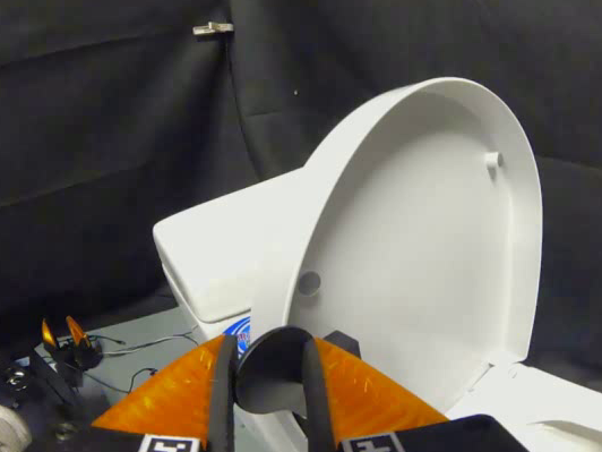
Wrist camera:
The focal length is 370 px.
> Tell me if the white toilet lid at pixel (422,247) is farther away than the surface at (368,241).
yes
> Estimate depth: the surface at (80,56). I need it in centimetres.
70.4 cm
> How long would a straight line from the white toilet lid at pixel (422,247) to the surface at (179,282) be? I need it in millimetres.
157 mm
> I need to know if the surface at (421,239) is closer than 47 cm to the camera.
yes
